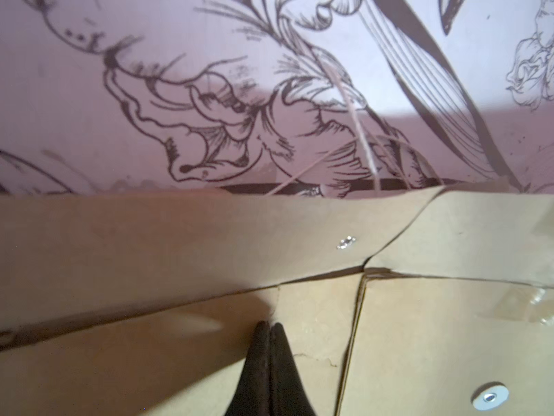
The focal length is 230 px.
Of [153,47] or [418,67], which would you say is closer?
[153,47]

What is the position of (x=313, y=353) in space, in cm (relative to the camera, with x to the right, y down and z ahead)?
(1.7, 6.4, 11.1)

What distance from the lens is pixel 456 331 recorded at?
0.490ft

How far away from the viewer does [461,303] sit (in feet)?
0.468

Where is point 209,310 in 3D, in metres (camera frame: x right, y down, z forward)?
(-0.024, 0.034, 0.082)

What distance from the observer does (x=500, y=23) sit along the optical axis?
12.1 cm

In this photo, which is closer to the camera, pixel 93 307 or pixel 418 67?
pixel 93 307

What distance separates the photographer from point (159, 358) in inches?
3.12

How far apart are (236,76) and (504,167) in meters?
0.179

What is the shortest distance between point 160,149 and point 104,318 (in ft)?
0.167

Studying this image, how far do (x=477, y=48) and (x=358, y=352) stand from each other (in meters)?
0.155

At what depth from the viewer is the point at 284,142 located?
8.4 cm

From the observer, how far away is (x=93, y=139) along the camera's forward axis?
0.198 ft

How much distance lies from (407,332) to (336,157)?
104 mm

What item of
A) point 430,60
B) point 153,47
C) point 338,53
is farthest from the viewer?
point 430,60

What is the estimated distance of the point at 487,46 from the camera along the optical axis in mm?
121

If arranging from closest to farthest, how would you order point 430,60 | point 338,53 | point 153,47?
point 153,47, point 338,53, point 430,60

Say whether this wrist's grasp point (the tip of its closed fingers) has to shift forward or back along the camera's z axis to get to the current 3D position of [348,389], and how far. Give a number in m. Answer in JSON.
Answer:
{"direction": "forward", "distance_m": 0.033}

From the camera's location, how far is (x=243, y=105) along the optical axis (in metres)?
0.075

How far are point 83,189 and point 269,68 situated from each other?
0.064 meters

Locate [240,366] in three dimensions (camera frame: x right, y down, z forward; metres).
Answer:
(-0.015, 0.060, 0.095)

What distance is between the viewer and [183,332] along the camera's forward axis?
80 mm

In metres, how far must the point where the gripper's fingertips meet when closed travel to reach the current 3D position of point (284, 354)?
0.021

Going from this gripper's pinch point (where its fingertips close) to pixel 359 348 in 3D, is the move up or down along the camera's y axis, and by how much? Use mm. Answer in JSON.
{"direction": "down", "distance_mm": 18}

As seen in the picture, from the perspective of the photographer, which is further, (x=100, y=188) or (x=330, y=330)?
(x=330, y=330)

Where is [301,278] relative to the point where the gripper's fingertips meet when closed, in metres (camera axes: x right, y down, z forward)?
(0.012, -0.022, 0.000)

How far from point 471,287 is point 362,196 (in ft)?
0.322
